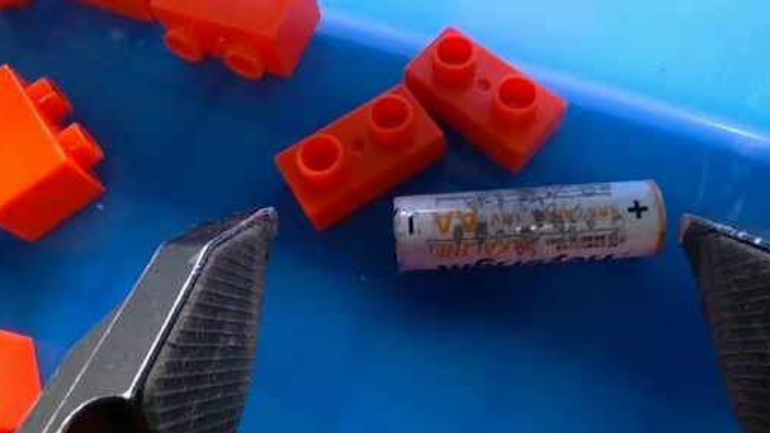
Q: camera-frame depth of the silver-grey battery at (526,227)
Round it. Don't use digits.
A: Eleven centimetres
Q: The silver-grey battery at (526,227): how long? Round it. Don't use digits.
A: Five centimetres
